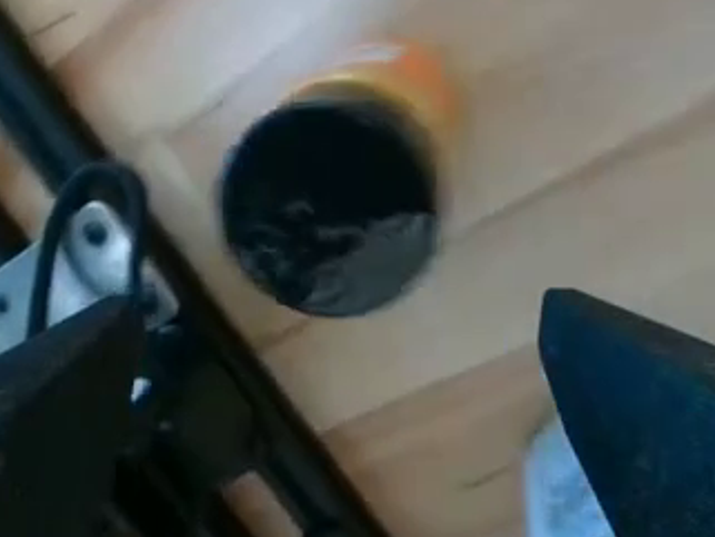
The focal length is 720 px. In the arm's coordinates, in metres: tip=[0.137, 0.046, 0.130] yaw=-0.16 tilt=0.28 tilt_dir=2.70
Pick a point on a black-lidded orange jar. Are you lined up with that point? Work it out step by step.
Black-lidded orange jar: at (330, 201)
Going straight down, the gripper lands at: (364, 244)
Offset right in the picture ~ -0.006 m
Offset up in the picture ~ 0.008 m
Picture right, in the arm's axes = (cos(yaw), sin(yaw)) = (cos(-0.16), sin(-0.16)) = (0.987, -0.159)
Picture up, in the arm's axes = (-sin(yaw), cos(yaw)) = (0.159, 0.987)
Move = offset right * picture right + offset up * picture up = -0.006 * (0.987, -0.159) + 0.008 * (0.159, 0.987) = (-0.005, 0.009) m
Target = tip + move = (0.137, 0.046) + (-0.005, 0.009) = (0.132, 0.055) m
Length of the move = sqrt((-0.005)**2 + 0.009**2) = 0.010 m
Lined up (within 0.02 m)? 0.010 < 0.02, so yes
